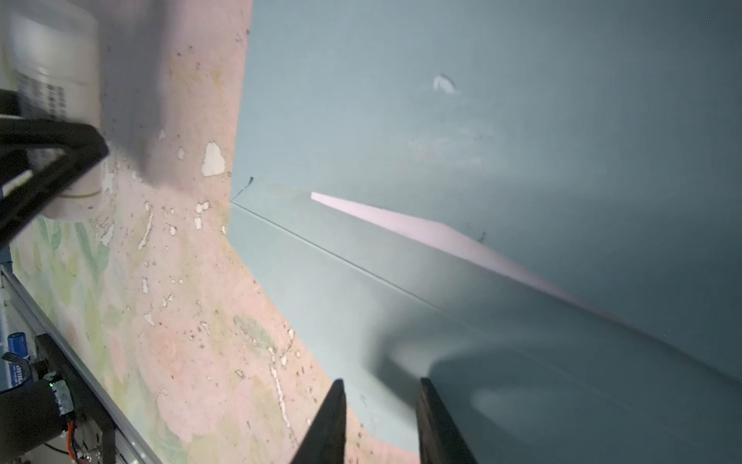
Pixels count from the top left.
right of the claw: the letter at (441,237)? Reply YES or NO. YES
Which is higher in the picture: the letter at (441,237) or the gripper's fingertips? the letter at (441,237)
